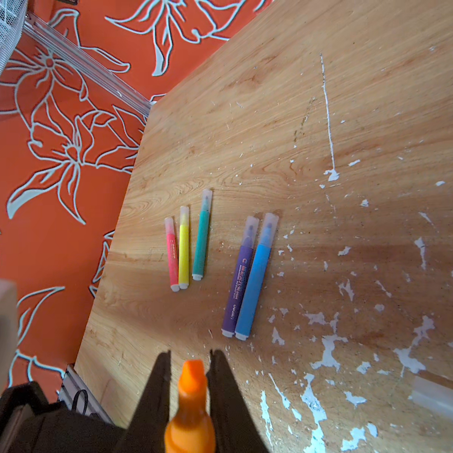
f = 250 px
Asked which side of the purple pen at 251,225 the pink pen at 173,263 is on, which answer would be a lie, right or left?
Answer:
Right.
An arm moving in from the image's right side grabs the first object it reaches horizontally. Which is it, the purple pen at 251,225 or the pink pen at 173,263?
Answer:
The purple pen.
